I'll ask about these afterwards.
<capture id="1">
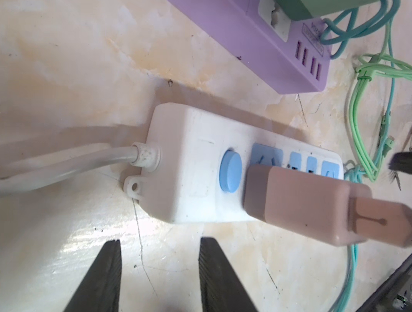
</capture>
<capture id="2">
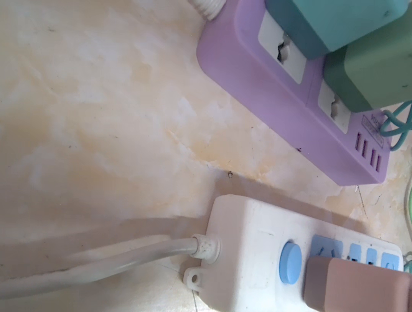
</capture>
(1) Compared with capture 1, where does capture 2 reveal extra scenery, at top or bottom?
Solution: top
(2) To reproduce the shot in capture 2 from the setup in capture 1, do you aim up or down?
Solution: up
